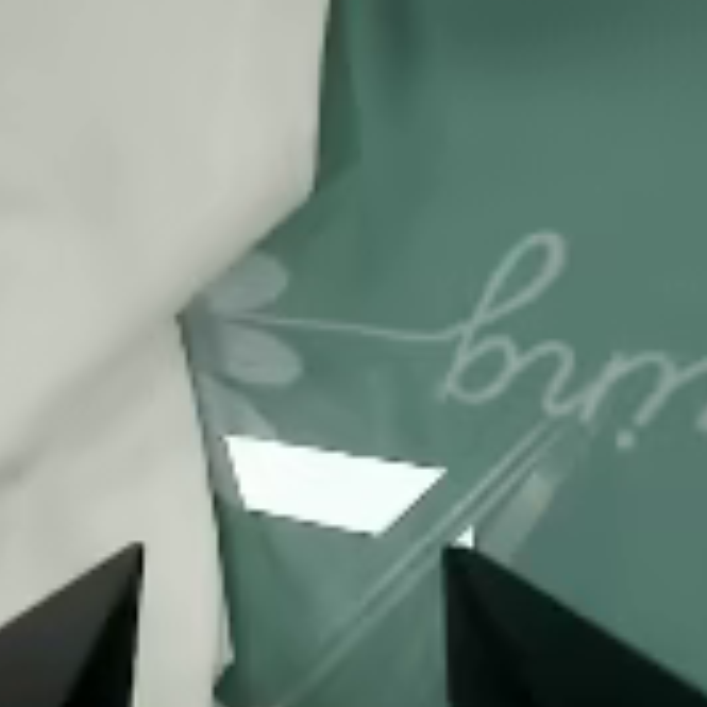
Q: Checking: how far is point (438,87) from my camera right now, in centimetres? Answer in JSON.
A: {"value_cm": 22.5}
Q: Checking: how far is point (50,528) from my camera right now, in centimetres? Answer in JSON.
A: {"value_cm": 32.5}
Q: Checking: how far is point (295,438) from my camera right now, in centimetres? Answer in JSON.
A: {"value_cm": 27.9}
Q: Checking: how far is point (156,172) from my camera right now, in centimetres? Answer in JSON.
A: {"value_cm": 26.8}
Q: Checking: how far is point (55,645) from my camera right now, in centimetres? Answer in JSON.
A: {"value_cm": 15.0}
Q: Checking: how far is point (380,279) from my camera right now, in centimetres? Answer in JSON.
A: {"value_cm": 25.0}
